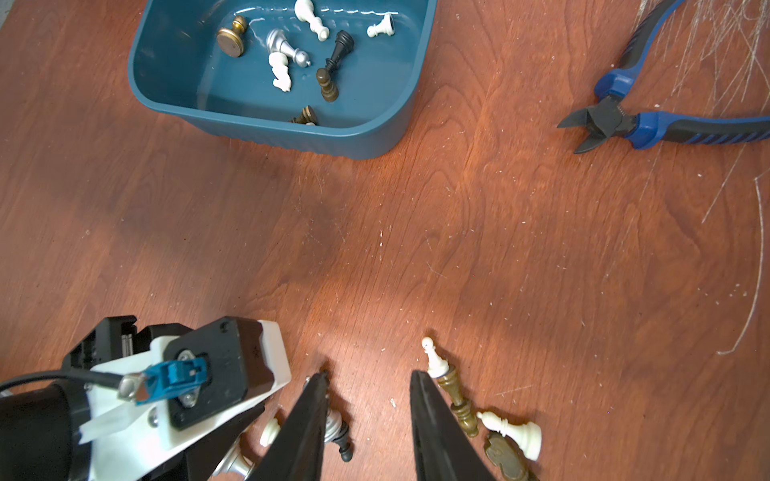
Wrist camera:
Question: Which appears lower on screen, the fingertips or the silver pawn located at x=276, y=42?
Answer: the fingertips

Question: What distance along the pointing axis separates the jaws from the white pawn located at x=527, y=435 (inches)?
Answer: 1.6

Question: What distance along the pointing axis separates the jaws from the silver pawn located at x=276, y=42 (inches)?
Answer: 9.6

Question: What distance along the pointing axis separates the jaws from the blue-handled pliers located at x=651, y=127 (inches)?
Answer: 5.2

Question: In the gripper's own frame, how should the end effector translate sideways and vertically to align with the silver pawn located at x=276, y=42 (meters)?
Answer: left by 0.094 / up by 0.128

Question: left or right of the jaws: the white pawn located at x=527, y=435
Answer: right

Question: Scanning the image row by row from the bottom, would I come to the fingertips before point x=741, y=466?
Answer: no

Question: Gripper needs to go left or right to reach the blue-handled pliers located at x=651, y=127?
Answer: right

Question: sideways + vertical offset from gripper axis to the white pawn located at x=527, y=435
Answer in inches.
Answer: right by 3.9 / down by 3.9

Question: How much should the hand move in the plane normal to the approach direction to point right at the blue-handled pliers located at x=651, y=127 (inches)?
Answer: right by 7.3 / up by 2.7

